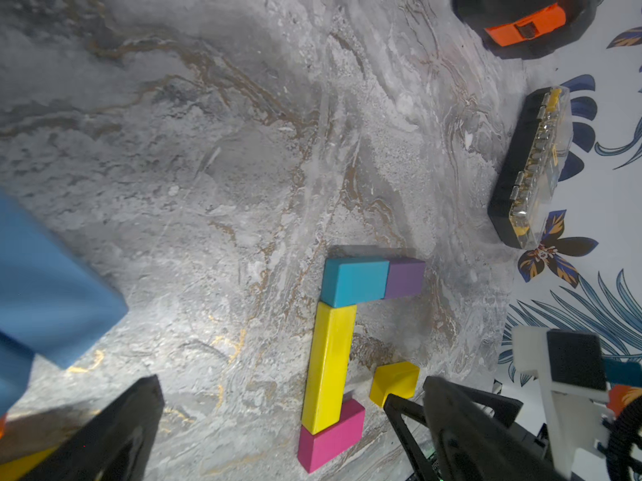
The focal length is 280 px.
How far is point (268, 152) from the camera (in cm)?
15.9
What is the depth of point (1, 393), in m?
0.083
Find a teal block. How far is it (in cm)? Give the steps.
Location: (355, 278)
Opposite edges: (354, 257), (354, 304)
Size in the image = 304 - 257 = 47 px
Actual size ≈ 3.3 cm
Depth = focal length · actual size / size in the image = 280 · 3.3 / 47 = 19.7 cm
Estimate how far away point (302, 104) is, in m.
0.167
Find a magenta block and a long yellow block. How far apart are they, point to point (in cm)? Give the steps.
Magenta block: at (322, 446), depth ≈ 20.9 cm
Long yellow block: at (333, 335), depth ≈ 19.6 cm
Offset in the image plane ≈ 8.2 cm
Depth offset = 20.9 - 19.6 = 1.3 cm
Straight-line distance = √(offset in the image plane² + depth offset²) = √(8.2² + 1.3²) = 8.3 cm
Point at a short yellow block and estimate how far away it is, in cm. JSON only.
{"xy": [394, 377], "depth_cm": 26.2}
